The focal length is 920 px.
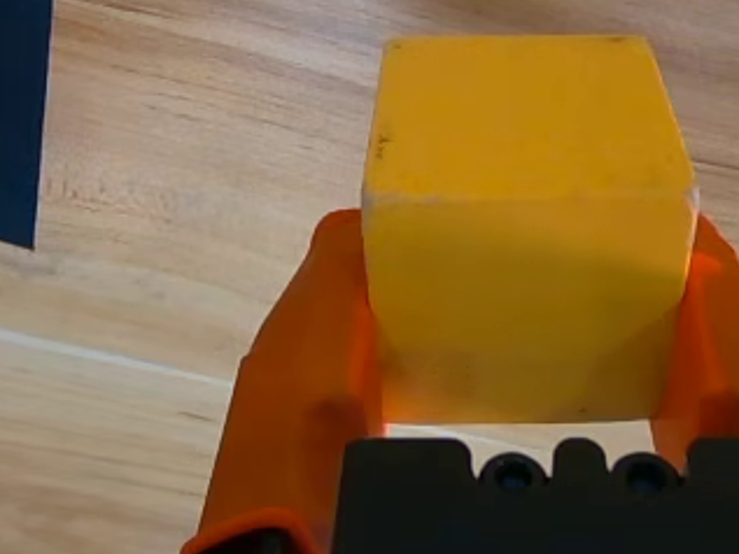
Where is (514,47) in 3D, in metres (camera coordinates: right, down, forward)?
(0.021, -0.033, 0.128)

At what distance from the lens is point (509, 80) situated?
12.2 centimetres

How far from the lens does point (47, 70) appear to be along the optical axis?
0.681ft

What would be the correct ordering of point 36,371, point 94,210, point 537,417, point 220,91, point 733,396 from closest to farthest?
1. point 733,396
2. point 537,417
3. point 220,91
4. point 94,210
5. point 36,371

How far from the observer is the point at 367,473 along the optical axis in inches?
3.22

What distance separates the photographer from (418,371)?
12.5 centimetres

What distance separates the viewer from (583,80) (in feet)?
0.397

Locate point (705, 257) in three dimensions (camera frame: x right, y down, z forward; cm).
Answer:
(4.5, -0.3, 11.9)

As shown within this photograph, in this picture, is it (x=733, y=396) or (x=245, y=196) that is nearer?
(x=733, y=396)

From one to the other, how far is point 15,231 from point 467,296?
153mm

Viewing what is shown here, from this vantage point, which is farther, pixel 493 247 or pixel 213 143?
pixel 213 143

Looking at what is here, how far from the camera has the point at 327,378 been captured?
0.107 metres

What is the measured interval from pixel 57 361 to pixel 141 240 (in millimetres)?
48

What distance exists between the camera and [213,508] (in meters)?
0.096

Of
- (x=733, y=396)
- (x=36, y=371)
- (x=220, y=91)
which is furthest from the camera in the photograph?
(x=36, y=371)

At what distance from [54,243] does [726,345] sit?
176 mm

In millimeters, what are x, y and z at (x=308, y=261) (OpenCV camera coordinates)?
(-8, -2, 129)

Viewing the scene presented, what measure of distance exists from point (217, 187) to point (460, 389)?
0.111 m

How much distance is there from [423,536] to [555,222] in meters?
0.046

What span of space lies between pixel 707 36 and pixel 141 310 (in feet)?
0.505

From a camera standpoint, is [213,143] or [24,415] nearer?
[213,143]

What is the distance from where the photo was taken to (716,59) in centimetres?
18.8

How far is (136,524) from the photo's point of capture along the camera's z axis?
288mm
